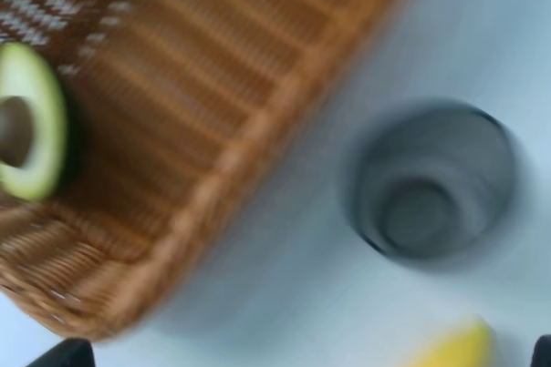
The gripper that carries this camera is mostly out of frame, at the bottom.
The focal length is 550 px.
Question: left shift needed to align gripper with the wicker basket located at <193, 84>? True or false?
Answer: true

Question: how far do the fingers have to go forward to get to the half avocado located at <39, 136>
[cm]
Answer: about 21.6 cm

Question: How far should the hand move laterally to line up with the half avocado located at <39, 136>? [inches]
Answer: left by 5.5 in

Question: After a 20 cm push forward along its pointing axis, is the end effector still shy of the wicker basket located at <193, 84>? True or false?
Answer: true

